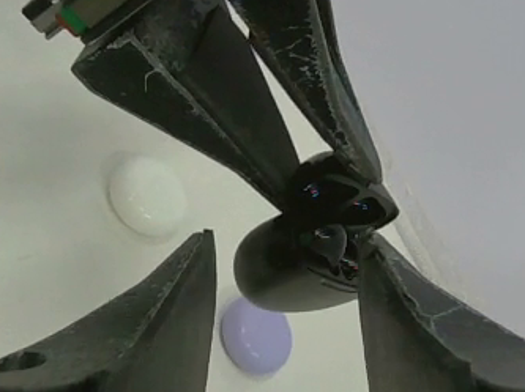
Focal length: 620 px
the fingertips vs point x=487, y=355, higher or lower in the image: Higher.
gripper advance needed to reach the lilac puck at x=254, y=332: 0.075 m.
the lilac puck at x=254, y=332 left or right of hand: Left.
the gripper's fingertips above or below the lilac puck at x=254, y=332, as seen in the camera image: Above.
